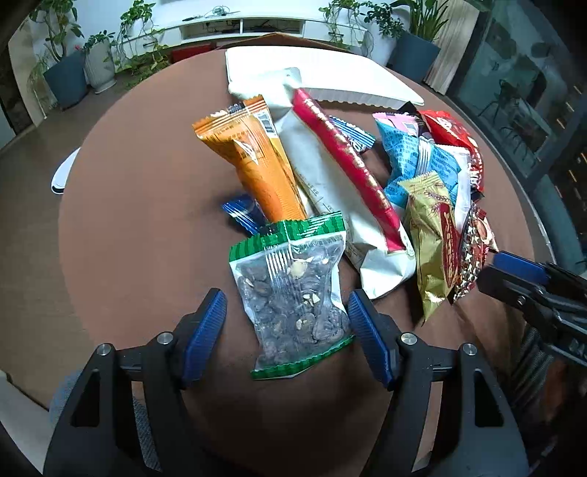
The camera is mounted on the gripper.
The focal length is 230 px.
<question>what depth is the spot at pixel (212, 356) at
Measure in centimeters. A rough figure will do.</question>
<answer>10 cm</answer>
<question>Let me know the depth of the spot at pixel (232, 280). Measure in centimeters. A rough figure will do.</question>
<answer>11 cm</answer>
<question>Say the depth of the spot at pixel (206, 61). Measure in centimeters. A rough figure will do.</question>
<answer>27 cm</answer>
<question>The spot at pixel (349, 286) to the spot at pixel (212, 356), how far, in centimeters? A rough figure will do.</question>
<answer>8 cm</answer>
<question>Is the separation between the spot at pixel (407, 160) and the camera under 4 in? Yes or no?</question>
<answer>no</answer>
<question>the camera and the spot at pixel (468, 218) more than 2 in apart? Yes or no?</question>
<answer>yes</answer>
